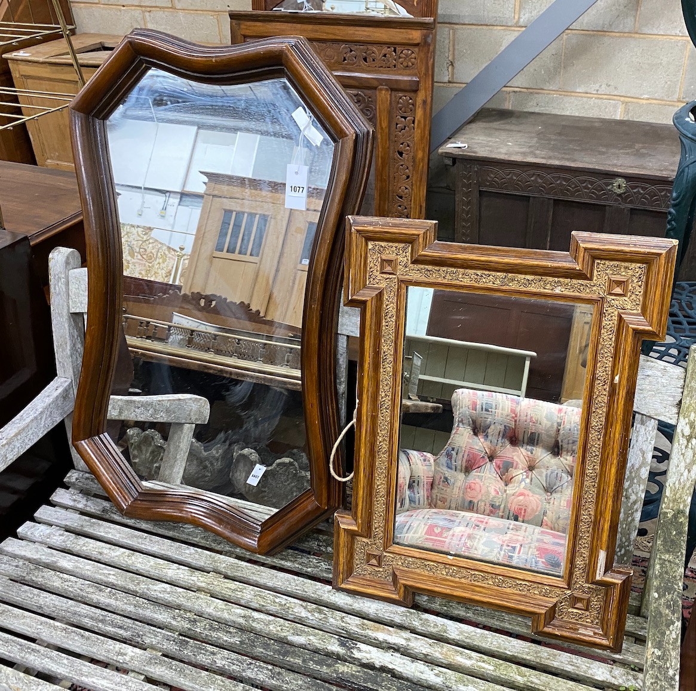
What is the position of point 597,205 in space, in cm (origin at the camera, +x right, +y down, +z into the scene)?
(84, -47, 237)

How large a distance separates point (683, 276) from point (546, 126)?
794 mm

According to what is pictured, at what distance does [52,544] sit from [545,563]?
871 millimetres

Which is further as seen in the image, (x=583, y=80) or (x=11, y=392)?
(x=583, y=80)

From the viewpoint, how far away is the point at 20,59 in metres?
3.10

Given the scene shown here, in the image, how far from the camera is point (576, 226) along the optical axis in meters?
2.46

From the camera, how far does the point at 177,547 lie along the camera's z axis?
4.13ft

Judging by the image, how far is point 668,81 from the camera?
8.70 ft

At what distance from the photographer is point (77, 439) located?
134cm

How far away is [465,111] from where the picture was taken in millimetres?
2732

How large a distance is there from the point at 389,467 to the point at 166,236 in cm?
59

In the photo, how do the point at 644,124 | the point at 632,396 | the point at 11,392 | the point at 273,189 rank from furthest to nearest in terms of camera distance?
the point at 644,124, the point at 11,392, the point at 273,189, the point at 632,396

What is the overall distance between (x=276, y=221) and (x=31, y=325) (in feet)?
2.00

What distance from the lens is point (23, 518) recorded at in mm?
1490

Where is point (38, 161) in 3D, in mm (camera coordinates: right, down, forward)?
(-1478, -879, 3359)

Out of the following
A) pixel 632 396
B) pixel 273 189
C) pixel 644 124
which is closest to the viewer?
pixel 632 396

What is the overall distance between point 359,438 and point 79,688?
803mm

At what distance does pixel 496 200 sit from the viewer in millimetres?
2504

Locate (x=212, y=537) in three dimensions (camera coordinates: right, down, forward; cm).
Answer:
(-25, 35, 129)

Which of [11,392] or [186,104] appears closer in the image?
[186,104]

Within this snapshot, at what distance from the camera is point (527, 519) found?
1072mm

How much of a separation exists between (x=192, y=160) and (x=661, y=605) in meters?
1.02

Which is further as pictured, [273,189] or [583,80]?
[583,80]
